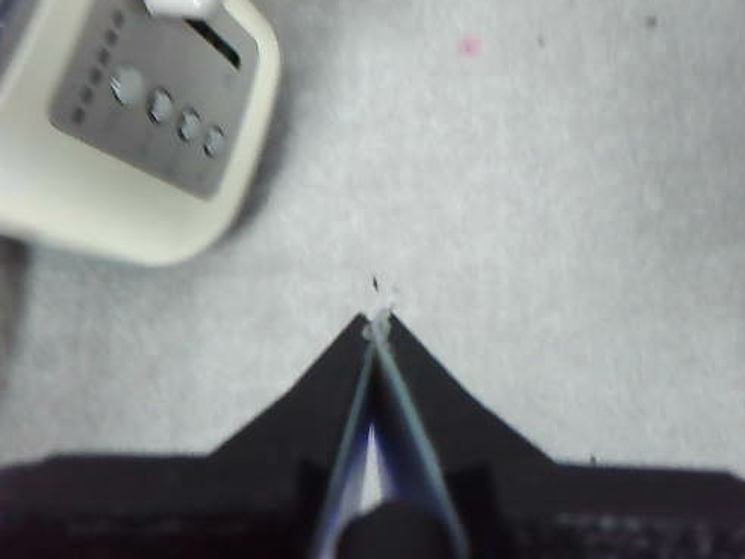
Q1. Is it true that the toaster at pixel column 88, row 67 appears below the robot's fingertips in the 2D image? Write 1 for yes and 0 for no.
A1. 0.

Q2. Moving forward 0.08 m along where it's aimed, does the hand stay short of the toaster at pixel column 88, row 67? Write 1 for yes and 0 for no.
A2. 1

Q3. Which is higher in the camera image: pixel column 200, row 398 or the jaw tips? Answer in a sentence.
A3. In the camera image, the jaw tips appear higher than pixel column 200, row 398.

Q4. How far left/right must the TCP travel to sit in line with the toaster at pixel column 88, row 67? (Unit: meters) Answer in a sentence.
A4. In the left-right direction, the toaster at pixel column 88, row 67 is displaced from the claw by 0.101 m to the left.

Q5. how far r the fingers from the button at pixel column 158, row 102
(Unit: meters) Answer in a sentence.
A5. The distance separating the button at pixel column 158, row 102 from the fingertips is 0.174 m.

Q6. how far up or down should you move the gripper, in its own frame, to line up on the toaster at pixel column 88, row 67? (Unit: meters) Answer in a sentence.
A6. The gripper's vertical error to the toaster at pixel column 88, row 67, expressed in its own frame, is 0.028 m up.

